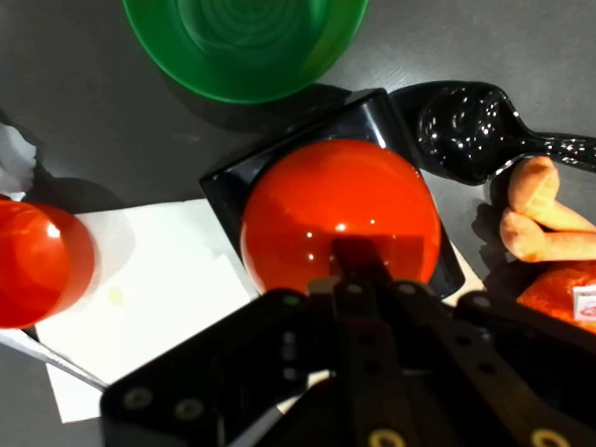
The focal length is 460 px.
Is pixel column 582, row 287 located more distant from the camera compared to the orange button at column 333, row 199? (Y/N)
Y

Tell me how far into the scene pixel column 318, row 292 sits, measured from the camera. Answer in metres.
0.137 metres

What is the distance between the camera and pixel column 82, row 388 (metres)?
0.319 metres

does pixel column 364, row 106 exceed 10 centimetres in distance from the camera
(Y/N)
Y

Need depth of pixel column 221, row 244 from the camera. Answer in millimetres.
295 millimetres

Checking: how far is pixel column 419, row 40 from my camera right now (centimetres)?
27.0 centimetres

